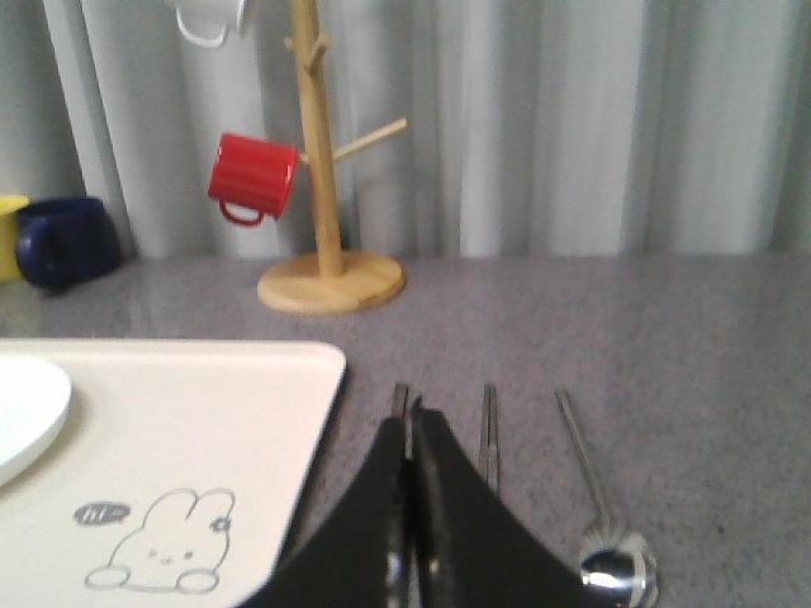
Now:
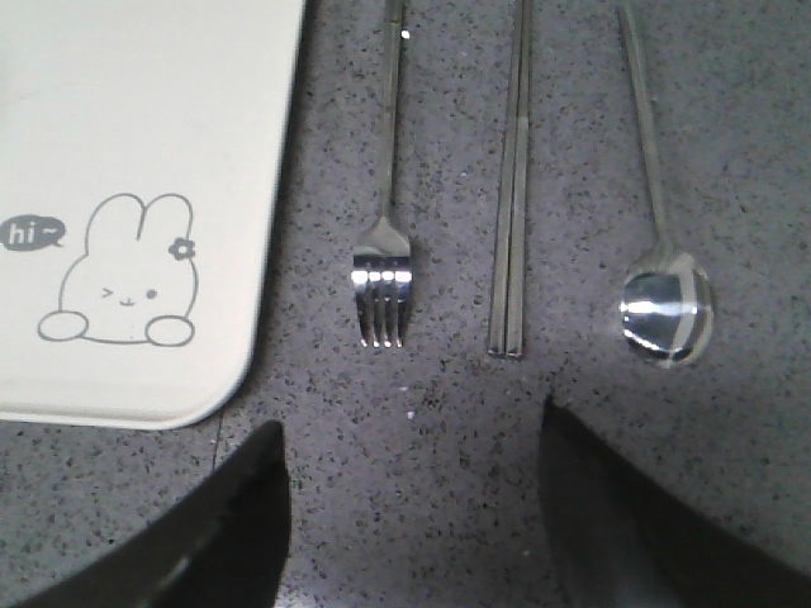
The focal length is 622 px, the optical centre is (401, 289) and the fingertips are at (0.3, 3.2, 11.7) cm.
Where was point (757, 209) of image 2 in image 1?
[679, 506]
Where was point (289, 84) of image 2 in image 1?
[322, 427]
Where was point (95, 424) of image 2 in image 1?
out of view
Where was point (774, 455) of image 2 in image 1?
out of view
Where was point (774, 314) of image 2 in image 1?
[710, 577]
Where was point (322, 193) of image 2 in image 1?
[338, 490]
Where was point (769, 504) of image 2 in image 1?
out of view
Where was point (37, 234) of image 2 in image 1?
[106, 515]
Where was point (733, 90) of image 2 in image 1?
[645, 436]
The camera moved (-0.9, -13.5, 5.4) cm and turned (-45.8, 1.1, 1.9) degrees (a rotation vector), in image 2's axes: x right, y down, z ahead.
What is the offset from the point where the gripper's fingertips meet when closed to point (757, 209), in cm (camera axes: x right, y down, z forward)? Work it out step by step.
Same point in image 1: (679, 506)
Lens distortion: small
Corrected for the turn = (679, 506) rotated by (45.8, -1.1, -1.9) degrees = (679, -32)
Shift in y = -32 - 209 = -241 px
Pixels from centre = -32 - 289 = -321 px
Depth = (focal length × move down - pixels from centre × move ahead) / shift = (622 × (-13.5) - (-321) × 5.4) / (-241) = (-8397 - (-1733.4)) / (-241) = -6663.6 / (-241) = 27.6 cm
Right of the camera ≈ 15.5 cm
Down from the camera ≈ -3.5 cm
Offset = (right, down, depth) - fingertips = (15.5, -3.5, 27.6) - (0.3, 3.2, 11.7) = (15.2, -6.7, 15.9) cm
Would the fingertips close on that exact spot? no
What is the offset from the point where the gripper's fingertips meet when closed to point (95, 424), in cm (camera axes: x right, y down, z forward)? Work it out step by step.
Same point in image 1: out of view, so can't triangulate
Estimated depth ≈ 23.8 cm
Right of the camera = (x - centre x) × depth / focal length = (95 - 401) × 23.8 / 622 = -11.7 cm
Down from the camera = (y - centre y) × depth / focal length = (424 - 289) × 23.8 / 622 = 5.2 cm
Offset = (right, down, depth) - fingertips = (-11.7, 5.2, 23.8) - (0.3, 3.2, 11.7) = (-12.0, 2.0, 12.1) cm
Would the fingertips close on that exact spot? no
